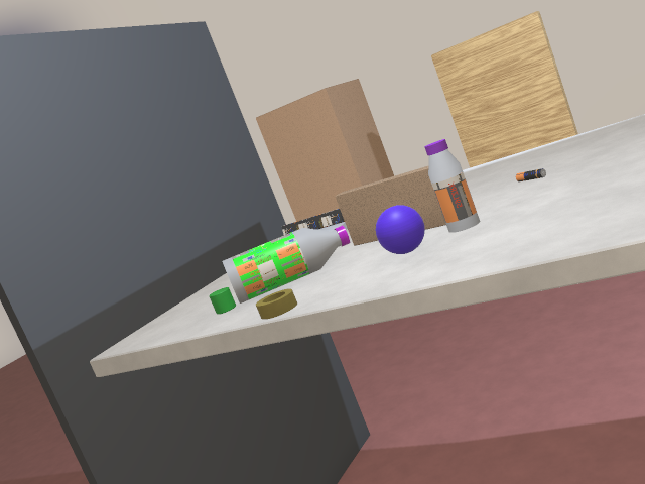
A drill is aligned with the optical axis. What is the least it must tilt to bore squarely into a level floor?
81 deg
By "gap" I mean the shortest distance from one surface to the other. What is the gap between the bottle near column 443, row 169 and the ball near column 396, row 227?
4 cm
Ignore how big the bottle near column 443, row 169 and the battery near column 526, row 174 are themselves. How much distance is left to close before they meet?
18 cm
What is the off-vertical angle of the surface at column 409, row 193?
0 deg
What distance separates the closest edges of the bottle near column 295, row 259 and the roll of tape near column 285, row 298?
8 cm
